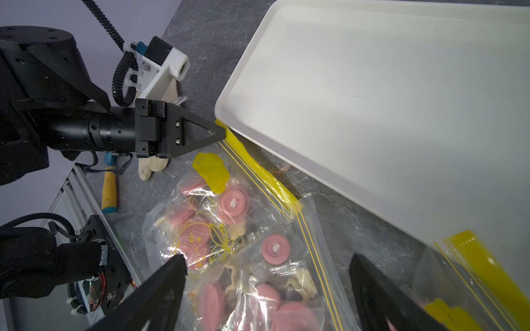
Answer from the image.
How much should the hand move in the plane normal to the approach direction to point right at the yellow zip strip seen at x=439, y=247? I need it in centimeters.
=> 14.3 to the right / 4.1 down
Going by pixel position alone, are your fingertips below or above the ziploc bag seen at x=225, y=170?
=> below
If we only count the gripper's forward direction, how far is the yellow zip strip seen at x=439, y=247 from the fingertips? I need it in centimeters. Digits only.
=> 4.6
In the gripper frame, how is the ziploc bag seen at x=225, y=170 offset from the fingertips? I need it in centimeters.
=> 5.6 to the left / 3.4 down / 15.4 forward
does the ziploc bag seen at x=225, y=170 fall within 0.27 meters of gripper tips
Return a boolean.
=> true
